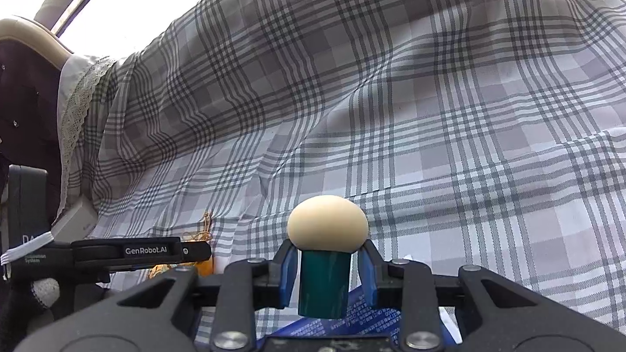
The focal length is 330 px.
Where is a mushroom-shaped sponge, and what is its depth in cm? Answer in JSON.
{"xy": [326, 227], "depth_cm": 12.1}
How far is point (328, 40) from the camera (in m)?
0.372
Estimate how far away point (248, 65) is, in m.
0.411
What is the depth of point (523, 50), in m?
0.304
